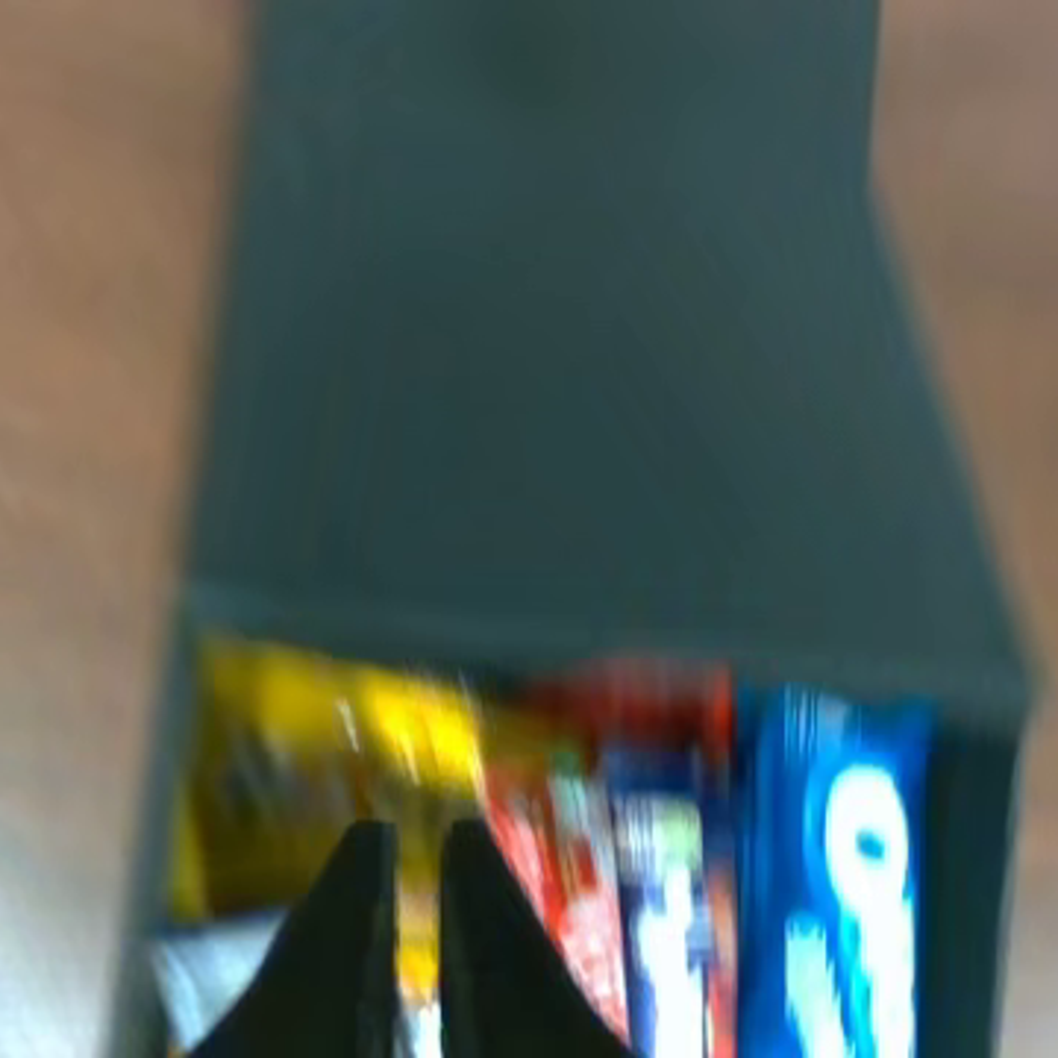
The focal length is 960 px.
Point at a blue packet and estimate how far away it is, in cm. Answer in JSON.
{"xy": [836, 753], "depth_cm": 22.5}
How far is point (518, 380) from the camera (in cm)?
22.1
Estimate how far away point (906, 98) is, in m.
0.318
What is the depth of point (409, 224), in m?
0.235
